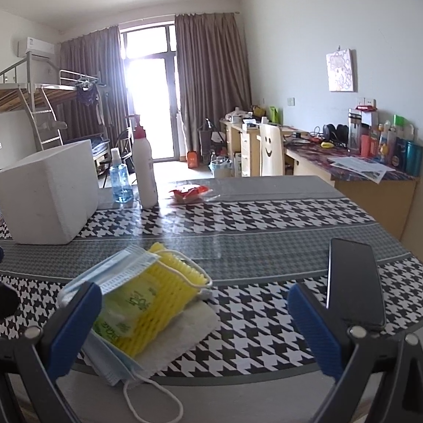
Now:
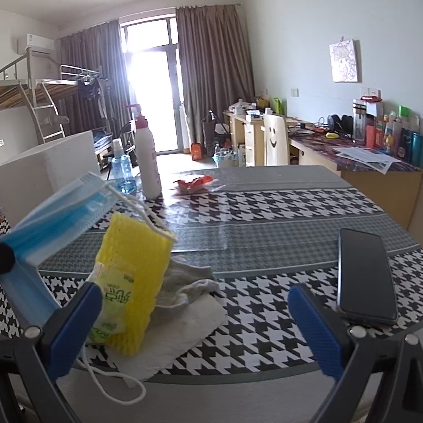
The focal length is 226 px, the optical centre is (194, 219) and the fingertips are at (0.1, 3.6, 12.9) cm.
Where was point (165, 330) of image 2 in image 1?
[162, 335]
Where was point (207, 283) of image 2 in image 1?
[202, 291]
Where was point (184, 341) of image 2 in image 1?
[179, 345]
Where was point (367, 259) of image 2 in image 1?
[357, 268]
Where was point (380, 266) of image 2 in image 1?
[369, 275]
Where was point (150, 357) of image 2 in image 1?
[147, 360]
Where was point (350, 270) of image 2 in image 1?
[340, 278]
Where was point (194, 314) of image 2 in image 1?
[189, 320]
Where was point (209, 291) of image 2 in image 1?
[203, 299]
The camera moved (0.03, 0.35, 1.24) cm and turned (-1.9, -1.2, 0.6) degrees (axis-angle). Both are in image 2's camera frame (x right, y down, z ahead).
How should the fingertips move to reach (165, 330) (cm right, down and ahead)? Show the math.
Match in image 1: (162, 335)
Lens distortion: too large to triangulate
Depth by eye ≈ 18.3 cm
Right of the camera ≈ -2.6 cm
Down from the camera ≈ 9.9 cm
Offset = (right, down, depth) − fingertips = (-2.6, 9.9, 18.3) − (0.1, 3.6, 12.9) = (-2.7, 6.3, 5.4) cm
Is that point where the fingertips would close? no
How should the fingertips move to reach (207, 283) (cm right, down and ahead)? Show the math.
Match in image 1: (202, 291)
Lens distortion: small
Without the rotation = (202, 291) rotated by (1.9, 1.2, -0.6) degrees = (207, 283)
Shift in x = 207 − 207 = 0 px, too small to triangulate
Depth by eye ≈ 21.9 cm
Right of the camera ≈ 1.3 cm
Down from the camera ≈ 6.4 cm
Offset = (right, down, depth) − fingertips = (1.3, 6.4, 21.9) − (0.1, 3.6, 12.9) = (1.2, 2.8, 9.0) cm
Is that point where the fingertips would close? no
